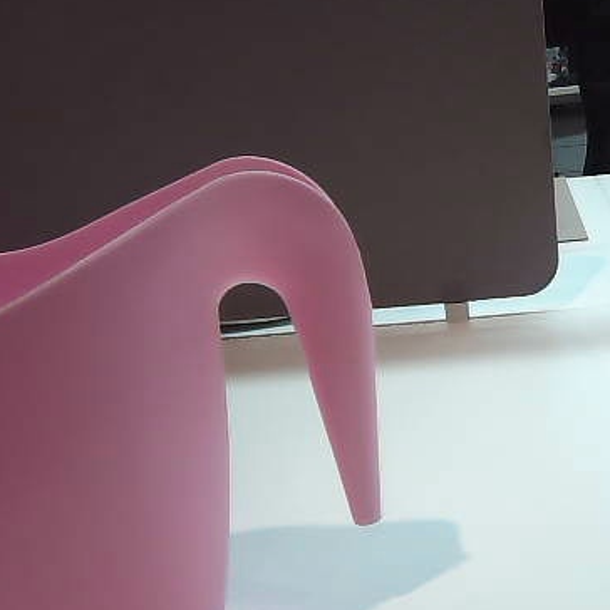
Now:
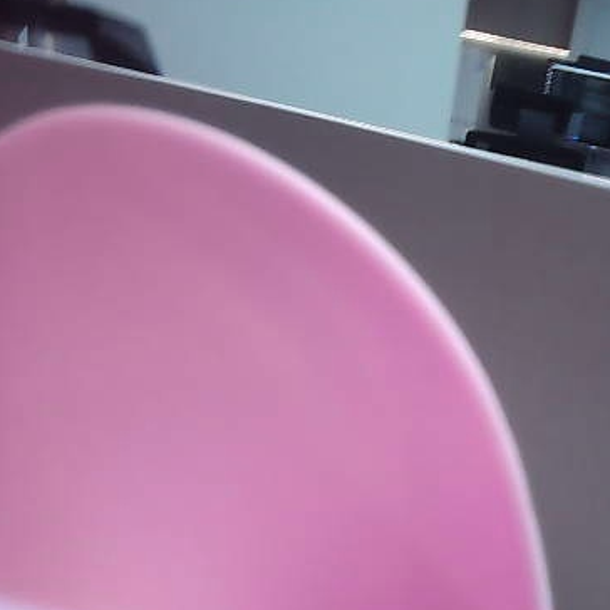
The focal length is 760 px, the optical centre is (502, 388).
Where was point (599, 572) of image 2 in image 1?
[442, 215]
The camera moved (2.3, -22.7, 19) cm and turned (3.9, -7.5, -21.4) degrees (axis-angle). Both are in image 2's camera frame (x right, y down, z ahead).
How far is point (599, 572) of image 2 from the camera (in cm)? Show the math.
Match in image 1: (442, 215)
Lens distortion: small
Corrected for the turn = (442, 215) rotated by (-3.9, 7.5, 21.4) degrees = (597, 276)
Disparity in y = 276 − 572 = -296 px
Pixels from centre = 276 − 388 = -112 px
Depth = (focal length × move down − pixels from centre × move ahead) ÷ disparity = (760 × (-22.7) − (-112) × 19) ÷ (-296) = (-17252 − (-2128)) ÷ (-296) = -15124 ÷ (-296) = 51.1 cm
